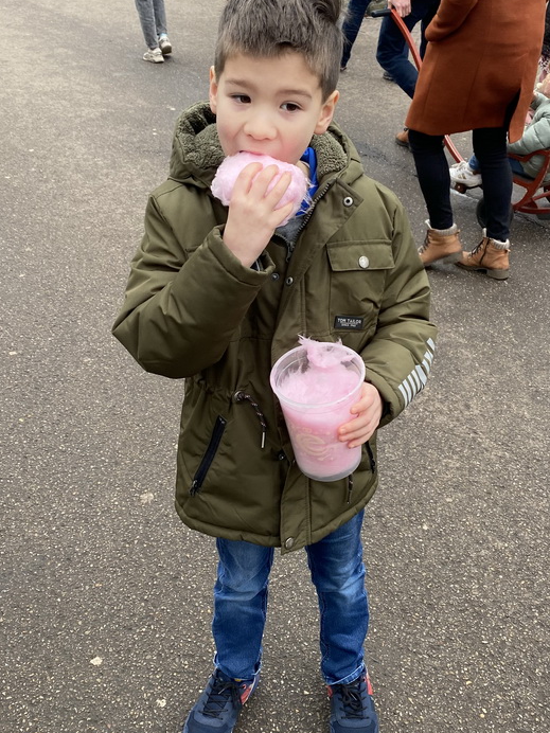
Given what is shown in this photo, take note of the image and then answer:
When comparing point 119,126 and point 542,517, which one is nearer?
point 542,517

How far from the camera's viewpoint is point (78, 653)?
2339 mm

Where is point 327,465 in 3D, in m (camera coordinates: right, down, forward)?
(0.10, 0.19, 1.63)

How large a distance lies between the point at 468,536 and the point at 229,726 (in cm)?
105

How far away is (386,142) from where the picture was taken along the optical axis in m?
6.29

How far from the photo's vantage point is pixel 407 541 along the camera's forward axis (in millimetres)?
2724

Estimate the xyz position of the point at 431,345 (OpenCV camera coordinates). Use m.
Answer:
(0.34, -0.04, 1.79)

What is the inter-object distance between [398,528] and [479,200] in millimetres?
2996

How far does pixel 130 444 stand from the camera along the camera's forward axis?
3158 millimetres

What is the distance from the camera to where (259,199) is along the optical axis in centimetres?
135

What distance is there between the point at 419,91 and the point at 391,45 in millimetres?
1716

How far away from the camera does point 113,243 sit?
4747 millimetres

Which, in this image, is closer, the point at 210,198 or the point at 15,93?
the point at 210,198

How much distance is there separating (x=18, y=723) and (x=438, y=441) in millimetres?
1781

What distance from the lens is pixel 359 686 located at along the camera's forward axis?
210 cm

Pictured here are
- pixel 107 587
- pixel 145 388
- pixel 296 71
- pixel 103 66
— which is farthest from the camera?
pixel 103 66

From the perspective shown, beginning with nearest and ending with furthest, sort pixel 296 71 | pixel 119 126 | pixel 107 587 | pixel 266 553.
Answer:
pixel 296 71 < pixel 266 553 < pixel 107 587 < pixel 119 126

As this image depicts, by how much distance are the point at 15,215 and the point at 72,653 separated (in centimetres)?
337

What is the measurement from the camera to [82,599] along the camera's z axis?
2.51 m

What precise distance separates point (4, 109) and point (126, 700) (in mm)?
5935

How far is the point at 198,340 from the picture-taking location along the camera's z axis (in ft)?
4.85

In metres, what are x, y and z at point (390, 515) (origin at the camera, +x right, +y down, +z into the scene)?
(0.39, 0.51, 2.83)

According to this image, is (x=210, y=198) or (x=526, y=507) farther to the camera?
(x=526, y=507)
